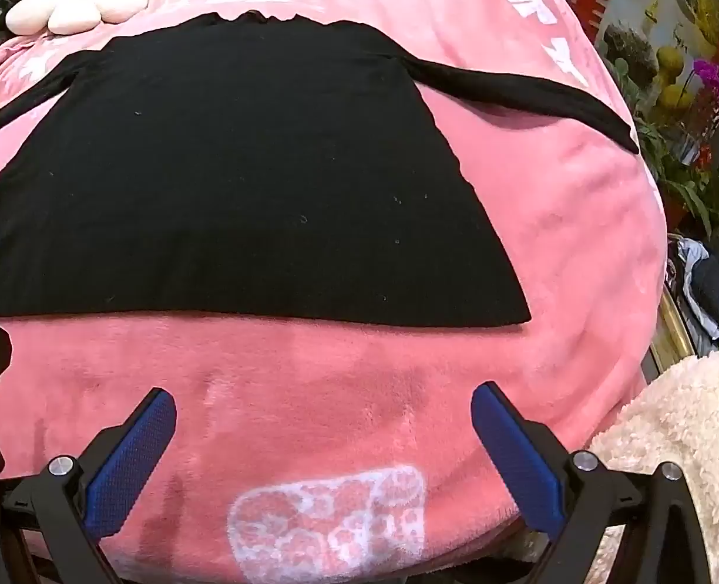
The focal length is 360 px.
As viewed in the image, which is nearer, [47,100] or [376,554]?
[376,554]

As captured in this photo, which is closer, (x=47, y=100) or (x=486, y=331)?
(x=486, y=331)

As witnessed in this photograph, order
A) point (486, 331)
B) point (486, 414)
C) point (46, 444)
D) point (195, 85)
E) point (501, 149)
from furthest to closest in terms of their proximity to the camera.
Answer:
point (501, 149) → point (195, 85) → point (486, 331) → point (46, 444) → point (486, 414)

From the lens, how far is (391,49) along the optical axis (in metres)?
0.397

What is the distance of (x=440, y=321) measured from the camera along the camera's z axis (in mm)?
205

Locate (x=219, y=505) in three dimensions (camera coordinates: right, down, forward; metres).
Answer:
(-0.066, 0.107, 0.146)

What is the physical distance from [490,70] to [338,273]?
47.9 cm

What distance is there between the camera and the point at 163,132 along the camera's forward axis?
229 mm

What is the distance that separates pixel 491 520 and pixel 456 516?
0.92 inches

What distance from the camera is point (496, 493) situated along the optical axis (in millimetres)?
173

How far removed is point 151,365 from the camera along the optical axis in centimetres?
16.2

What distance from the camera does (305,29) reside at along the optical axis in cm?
40.3

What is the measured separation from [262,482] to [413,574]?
0.352 feet

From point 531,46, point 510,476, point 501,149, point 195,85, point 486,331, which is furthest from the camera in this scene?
point 531,46

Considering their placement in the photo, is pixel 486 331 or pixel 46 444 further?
pixel 486 331

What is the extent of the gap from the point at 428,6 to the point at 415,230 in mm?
635

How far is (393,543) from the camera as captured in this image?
6.20 inches

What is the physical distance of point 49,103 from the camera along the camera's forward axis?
0.270 metres

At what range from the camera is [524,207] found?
0.959ft

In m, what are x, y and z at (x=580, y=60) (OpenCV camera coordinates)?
(0.449, -0.440, 0.499)

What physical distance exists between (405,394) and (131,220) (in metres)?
0.191

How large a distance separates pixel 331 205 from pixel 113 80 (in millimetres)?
298

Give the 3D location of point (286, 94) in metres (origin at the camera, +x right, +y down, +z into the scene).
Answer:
(-0.060, -0.173, 0.278)
